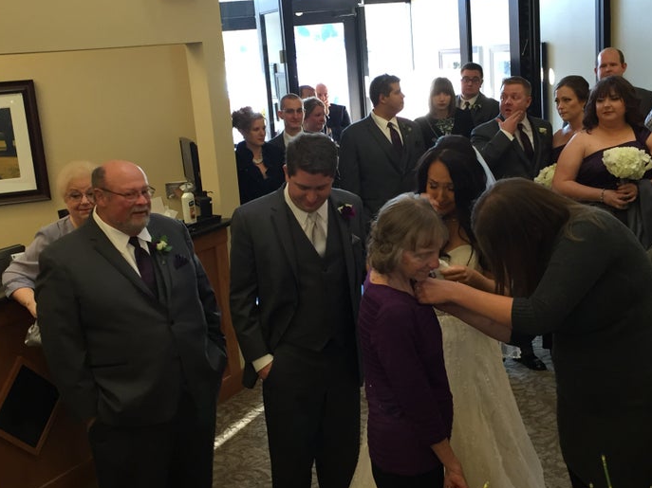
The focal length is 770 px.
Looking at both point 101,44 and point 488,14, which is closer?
point 101,44

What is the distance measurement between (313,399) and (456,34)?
9125 mm

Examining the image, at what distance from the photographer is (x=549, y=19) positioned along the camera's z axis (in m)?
9.58

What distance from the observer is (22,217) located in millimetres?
5947

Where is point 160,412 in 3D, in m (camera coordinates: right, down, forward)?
(-0.61, 0.62, 2.83)

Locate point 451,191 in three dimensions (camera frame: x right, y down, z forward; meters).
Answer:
(0.48, -0.20, 2.96)

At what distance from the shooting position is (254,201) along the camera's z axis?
2962mm

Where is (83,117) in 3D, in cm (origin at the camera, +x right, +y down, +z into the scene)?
(-185, -97, 589)

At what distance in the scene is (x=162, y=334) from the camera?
111 inches

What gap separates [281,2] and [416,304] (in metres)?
5.01

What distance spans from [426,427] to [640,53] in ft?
22.5

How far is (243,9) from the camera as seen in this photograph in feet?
30.2

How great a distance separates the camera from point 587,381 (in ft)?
7.24

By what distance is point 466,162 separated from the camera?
2.97 meters

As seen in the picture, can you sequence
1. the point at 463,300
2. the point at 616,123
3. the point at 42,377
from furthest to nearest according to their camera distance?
the point at 616,123 → the point at 42,377 → the point at 463,300

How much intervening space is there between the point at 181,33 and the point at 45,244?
167 centimetres

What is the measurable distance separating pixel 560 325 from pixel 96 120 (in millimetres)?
4612

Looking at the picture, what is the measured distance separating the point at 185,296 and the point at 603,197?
262 cm

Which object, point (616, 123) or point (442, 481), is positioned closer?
point (442, 481)

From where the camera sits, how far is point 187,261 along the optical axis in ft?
9.84

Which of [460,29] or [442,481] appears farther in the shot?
[460,29]

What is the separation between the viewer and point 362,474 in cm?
307

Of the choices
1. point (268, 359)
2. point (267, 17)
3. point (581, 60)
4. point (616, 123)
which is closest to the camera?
point (268, 359)
